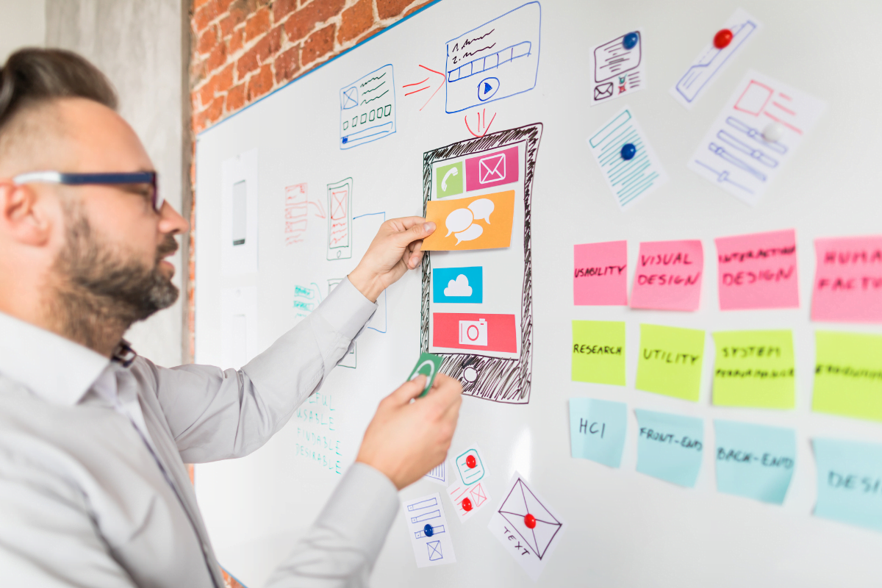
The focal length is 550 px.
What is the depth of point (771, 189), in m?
0.51
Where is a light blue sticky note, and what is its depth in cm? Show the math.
Pixel: (754, 459)
Opposite edges: (714, 429), (789, 485)
Size in the image = √((789 − 714)² + (485 − 429)²) = 94 px
Real size ≈ 8.8 cm
Depth = focal length × real size ÷ size in the image = 550 × 8.8 ÷ 94 = 51.5 cm
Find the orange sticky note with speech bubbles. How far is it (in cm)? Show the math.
Pixel: (471, 222)
Opposite edges: (423, 239), (513, 213)
Size in the image = √((513 − 423)² + (239 − 213)²) = 94 px
Real size ≈ 12.1 cm
Depth = focal length × real size ÷ size in the image = 550 × 12.1 ÷ 94 = 70.8 cm
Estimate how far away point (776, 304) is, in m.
0.51
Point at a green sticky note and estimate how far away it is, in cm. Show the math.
Pixel: (754, 370)
Opposite edges: (716, 357), (794, 381)
Size in the image = √((794 − 716)² + (381 − 357)²) = 82 px
Real size ≈ 7.6 cm
Depth = focal length × real size ÷ size in the image = 550 × 7.6 ÷ 82 = 51.0 cm
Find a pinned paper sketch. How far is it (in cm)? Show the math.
Pixel: (754, 136)
Opposite edges: (715, 184), (794, 90)
Size in the image = √((794 − 715)² + (184 − 90)²) = 123 px
Real size ≈ 11.5 cm
Depth = focal length × real size ÷ size in the image = 550 × 11.5 ÷ 123 = 51.4 cm
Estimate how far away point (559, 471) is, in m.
0.64
